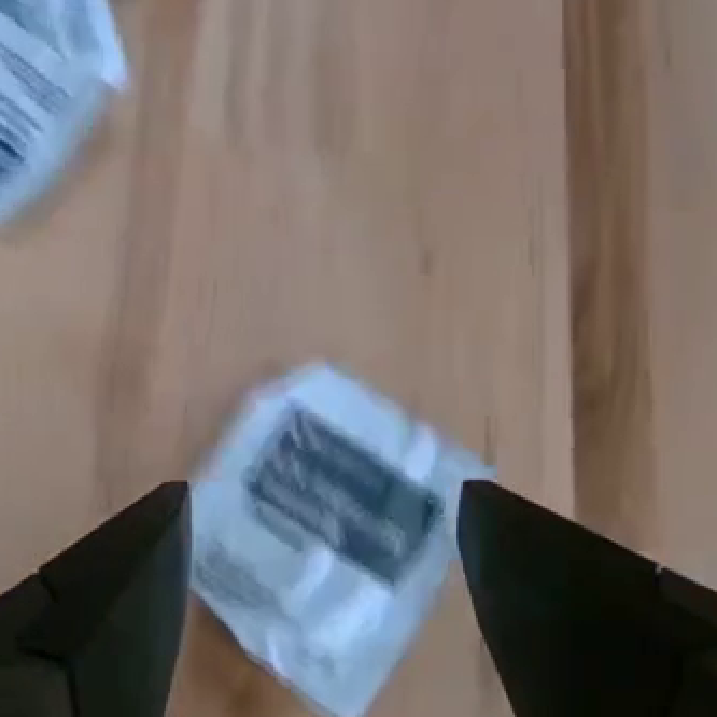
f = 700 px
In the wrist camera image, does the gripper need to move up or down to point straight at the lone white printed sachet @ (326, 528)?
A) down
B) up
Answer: A) down
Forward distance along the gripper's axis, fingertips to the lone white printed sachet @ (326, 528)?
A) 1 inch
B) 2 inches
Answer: A) 1 inch
